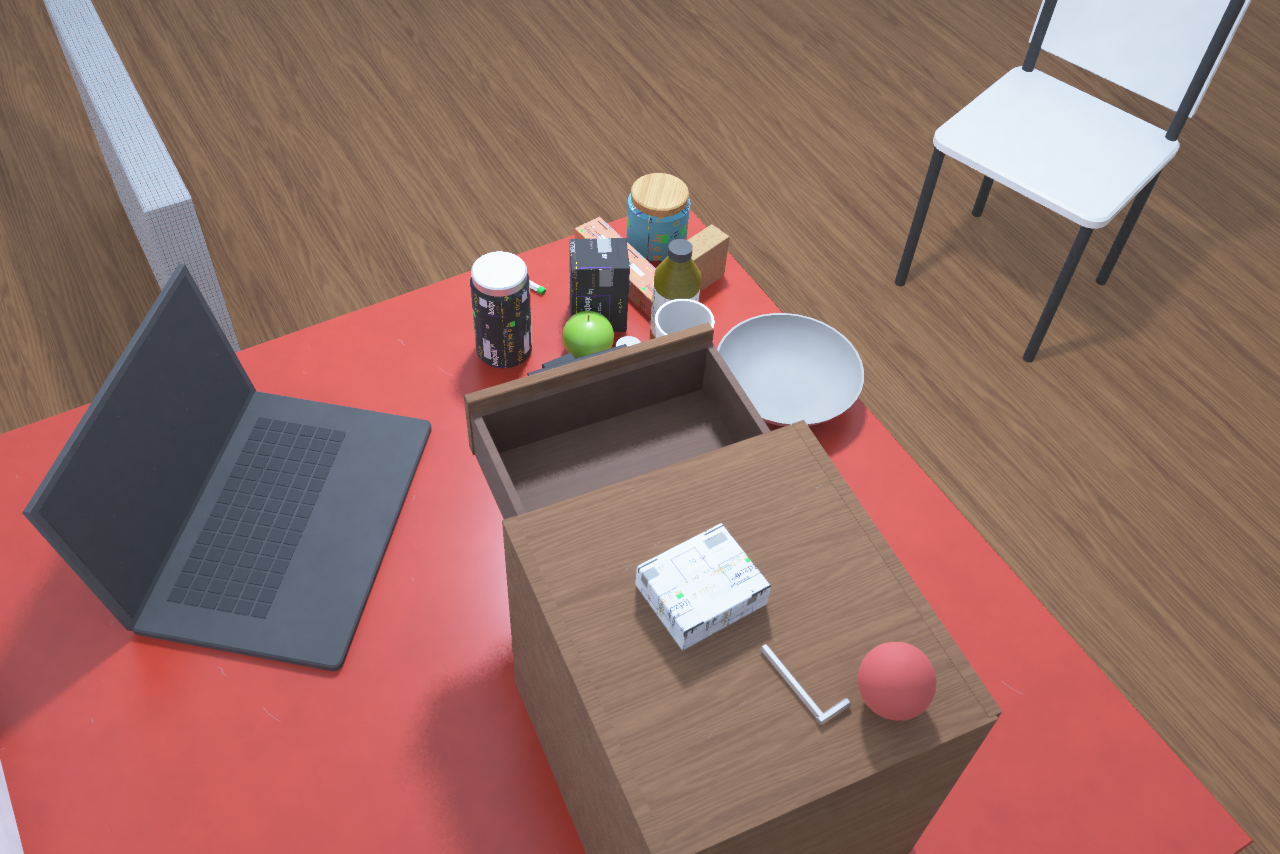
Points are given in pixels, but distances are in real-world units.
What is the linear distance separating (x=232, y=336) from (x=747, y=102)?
68.81 inches

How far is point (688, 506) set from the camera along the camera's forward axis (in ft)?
3.33

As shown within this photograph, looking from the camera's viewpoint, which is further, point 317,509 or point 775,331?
point 775,331

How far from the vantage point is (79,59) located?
2.41m

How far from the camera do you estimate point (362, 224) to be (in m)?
3.06

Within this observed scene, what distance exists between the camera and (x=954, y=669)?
92.8cm

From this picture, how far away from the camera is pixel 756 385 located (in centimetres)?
150.7

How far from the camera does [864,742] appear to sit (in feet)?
2.90

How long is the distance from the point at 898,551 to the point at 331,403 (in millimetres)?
720

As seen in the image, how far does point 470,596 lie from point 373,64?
2.63m

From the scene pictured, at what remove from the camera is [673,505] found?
101.6 centimetres

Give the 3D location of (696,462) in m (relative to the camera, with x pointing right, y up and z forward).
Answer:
(0.051, -0.032, 1.046)

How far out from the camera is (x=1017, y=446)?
8.801ft

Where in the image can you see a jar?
[501,309]

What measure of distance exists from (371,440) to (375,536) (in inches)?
5.55

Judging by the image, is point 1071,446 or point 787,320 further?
point 1071,446

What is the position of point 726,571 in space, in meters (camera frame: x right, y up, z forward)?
(0.070, -0.117, 0.941)
